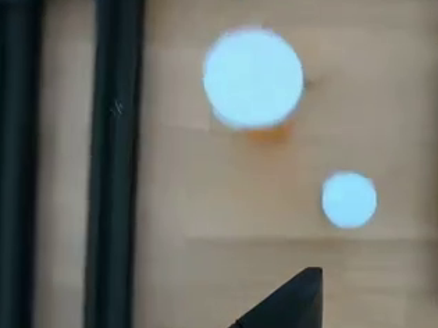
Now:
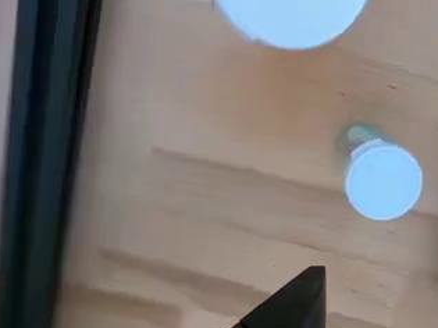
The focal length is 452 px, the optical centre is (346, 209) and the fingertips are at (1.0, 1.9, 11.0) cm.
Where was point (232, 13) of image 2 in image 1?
[223, 109]
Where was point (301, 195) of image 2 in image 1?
[304, 249]
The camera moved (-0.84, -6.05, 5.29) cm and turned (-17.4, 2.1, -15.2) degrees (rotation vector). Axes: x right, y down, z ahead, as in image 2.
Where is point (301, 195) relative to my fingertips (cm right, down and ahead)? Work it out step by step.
In image 1: (304, 249)
Lens distortion: small
With the camera's turn undone = (304, 249) rotated by (17.4, -2.1, 15.2) degrees = (295, 96)
Disparity in y = 96 - 195 = -99 px
Pixels from centre = 96 - 209 = -113 px
Depth = (focal length × move down - pixels from centre × move ahead) / disparity = (452 × (-6.05) - (-113) × 5.29) / (-99) = (-2734.6 - (-597.77)) / (-99) = -2136.83 / (-99) = 21.6 cm
Right of the camera = (x - centre x) × depth / focal length = (301 - 346) × 21.6 / 452 = -2.2 cm
Down from the camera = (y - centre y) × depth / focal length = (195 - 209) × 21.6 / 452 = -0.7 cm
Offset = (right, down, depth) - fingertips = (-2.2, -0.7, 21.6) - (1.0, 1.9, 11.0) = (-3.2, -2.6, 10.6) cm
Between the fingers? no
